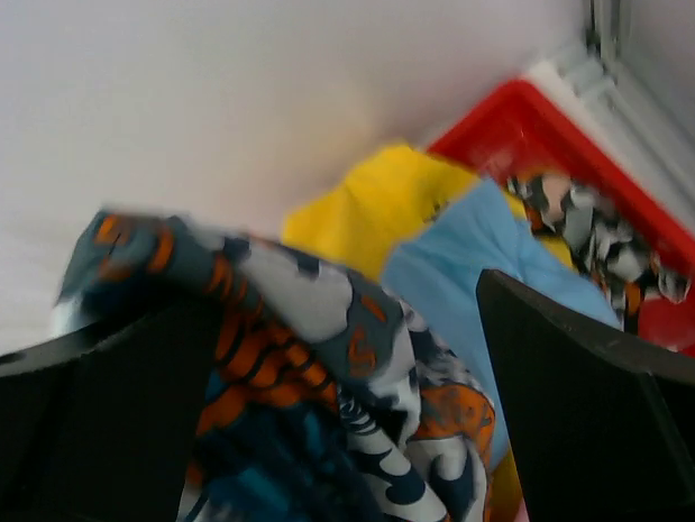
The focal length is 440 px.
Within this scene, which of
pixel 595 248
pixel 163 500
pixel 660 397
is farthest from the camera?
pixel 595 248

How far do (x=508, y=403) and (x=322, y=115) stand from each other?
32.7cm

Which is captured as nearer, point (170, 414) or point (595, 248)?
point (170, 414)

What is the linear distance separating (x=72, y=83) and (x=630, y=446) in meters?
0.346

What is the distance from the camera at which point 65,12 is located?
247 mm

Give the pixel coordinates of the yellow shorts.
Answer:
[368,204]

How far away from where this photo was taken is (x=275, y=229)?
511 millimetres

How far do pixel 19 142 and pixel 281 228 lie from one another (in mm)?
265

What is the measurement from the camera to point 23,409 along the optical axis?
0.060 metres

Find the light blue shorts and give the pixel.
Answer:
[469,254]

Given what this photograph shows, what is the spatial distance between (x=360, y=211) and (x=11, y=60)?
0.299m

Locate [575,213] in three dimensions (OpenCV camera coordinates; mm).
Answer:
(192, -40, 357)

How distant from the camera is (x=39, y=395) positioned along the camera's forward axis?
0.206 feet

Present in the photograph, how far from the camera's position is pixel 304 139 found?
15.95 inches

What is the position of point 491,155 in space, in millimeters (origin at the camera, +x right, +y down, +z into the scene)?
(147, -108, 433)

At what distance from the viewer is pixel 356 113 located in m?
0.401

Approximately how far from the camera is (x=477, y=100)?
44.7cm

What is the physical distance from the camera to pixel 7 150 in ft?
0.999

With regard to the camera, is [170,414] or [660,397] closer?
[660,397]
